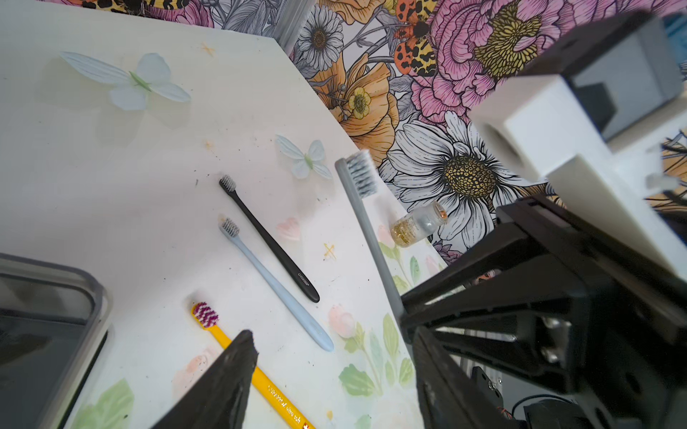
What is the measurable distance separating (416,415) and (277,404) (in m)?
0.200

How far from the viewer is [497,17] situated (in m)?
0.401

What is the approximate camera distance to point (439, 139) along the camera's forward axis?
521 mm

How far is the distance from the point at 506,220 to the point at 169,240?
0.930ft

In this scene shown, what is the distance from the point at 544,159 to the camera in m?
0.084

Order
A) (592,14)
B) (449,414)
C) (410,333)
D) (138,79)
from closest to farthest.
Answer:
(449,414) → (410,333) → (138,79) → (592,14)

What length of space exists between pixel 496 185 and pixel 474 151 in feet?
0.264

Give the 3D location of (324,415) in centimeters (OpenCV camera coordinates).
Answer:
(-1.2, 19.9, 24.6)

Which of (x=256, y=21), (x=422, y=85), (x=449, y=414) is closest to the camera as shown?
(x=449, y=414)

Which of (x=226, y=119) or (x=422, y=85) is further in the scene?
(x=422, y=85)

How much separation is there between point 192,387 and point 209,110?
1.186 ft

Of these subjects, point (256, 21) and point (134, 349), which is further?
point (256, 21)

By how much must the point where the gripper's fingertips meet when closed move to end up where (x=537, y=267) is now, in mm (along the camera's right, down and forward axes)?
(89, -25, 11)

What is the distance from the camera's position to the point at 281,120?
0.435 m

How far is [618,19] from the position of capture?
71mm

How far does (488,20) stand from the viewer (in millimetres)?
408

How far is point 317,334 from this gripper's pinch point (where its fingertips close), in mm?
201

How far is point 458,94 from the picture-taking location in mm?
471

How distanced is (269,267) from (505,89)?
26.6cm

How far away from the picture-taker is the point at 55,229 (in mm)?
194

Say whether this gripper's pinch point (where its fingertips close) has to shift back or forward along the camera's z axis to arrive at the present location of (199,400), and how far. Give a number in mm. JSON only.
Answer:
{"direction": "back", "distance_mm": 34}

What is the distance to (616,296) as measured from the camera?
92mm

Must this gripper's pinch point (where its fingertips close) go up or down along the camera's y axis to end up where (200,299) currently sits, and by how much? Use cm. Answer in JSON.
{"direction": "down", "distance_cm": 3.2}

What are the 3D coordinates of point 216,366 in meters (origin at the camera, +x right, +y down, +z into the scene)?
(-0.037, 0.046, 0.074)

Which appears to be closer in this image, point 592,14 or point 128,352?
point 128,352

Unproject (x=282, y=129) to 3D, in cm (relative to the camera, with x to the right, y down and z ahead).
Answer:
(-9.4, -12.8, 42.5)

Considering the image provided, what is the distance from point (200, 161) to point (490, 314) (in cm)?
32.1
